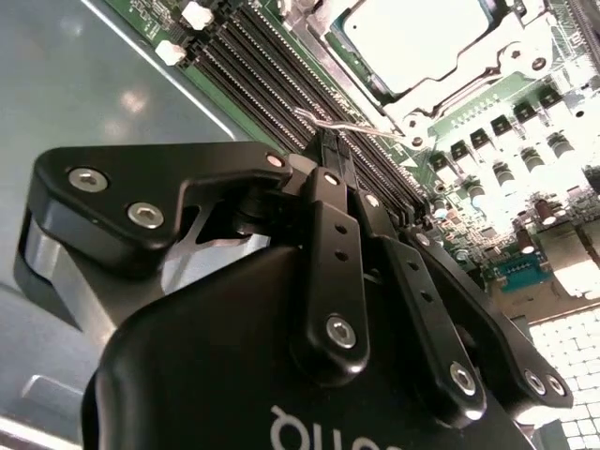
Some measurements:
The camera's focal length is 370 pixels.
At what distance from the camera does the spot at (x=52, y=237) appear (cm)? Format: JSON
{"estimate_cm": 7.2}
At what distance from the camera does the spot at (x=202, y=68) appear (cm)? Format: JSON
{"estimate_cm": 17.0}
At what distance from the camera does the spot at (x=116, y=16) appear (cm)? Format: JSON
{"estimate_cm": 16.2}
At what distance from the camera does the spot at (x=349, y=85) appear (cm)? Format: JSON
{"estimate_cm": 16.7}
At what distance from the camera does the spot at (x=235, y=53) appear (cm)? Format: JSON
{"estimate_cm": 16.7}
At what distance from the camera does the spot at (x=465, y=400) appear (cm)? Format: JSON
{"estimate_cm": 6.8}
